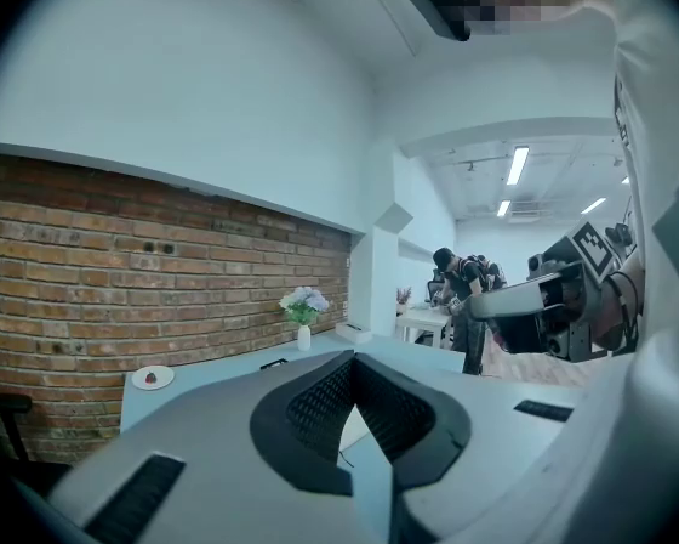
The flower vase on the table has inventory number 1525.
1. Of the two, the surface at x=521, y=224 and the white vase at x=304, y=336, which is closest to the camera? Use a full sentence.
When the surface at x=521, y=224 and the white vase at x=304, y=336 are compared by distance to the camera, the closer is the white vase at x=304, y=336.
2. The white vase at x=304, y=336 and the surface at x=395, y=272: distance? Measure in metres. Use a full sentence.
The direct distance between the white vase at x=304, y=336 and the surface at x=395, y=272 works out to 0.94 metres.
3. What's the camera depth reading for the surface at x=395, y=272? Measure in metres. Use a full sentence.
Measured from the camera, the surface at x=395, y=272 is 1.48 metres away.
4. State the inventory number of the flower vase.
The flower vase's inventory number is 1525.
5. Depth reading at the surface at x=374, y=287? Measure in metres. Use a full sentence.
The surface at x=374, y=287 is at a depth of 1.23 metres.
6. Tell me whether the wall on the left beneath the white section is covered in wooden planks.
No, it's brick.
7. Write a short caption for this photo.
A robot gripper reaches over a pale blue table beside a brick wall, with a person working in the background.
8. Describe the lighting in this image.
The room is brightly and evenly lit with a cool tint, and strip lights glow on the ceiling in the background.
